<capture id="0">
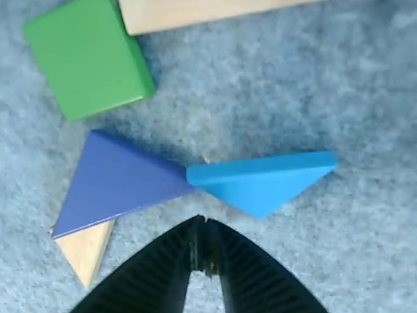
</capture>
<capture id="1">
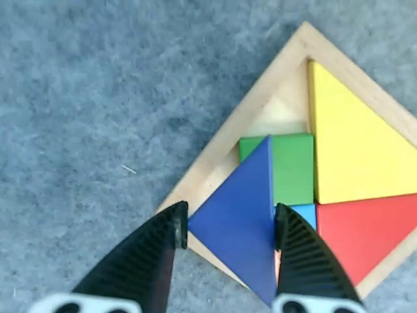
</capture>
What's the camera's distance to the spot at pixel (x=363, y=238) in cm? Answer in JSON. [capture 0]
{"answer_cm": 11.9}
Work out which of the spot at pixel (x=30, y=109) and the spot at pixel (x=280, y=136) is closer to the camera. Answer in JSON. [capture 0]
{"answer": "spot at pixel (x=280, y=136)"}
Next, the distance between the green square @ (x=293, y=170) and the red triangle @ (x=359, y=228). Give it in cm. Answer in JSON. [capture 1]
{"answer_cm": 4.7}
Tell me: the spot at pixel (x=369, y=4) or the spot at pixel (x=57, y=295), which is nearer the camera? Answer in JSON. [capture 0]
{"answer": "spot at pixel (x=369, y=4)"}
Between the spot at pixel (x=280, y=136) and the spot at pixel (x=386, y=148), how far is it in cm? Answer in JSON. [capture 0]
{"answer_cm": 3.3}
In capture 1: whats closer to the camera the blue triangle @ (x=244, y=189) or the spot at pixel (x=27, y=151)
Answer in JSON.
{"answer": "blue triangle @ (x=244, y=189)"}
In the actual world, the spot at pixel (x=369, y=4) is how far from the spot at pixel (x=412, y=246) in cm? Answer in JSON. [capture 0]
{"answer_cm": 8.0}
